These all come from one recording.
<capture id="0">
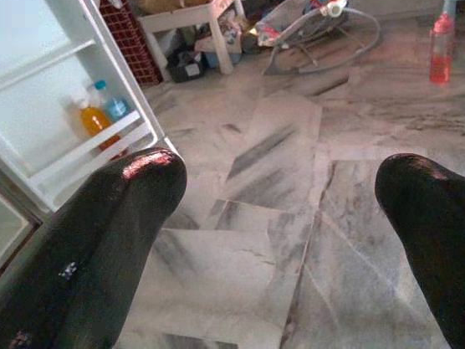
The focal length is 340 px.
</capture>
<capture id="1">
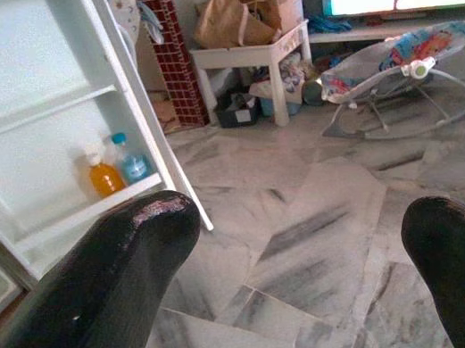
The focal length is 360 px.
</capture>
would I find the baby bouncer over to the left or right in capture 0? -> right
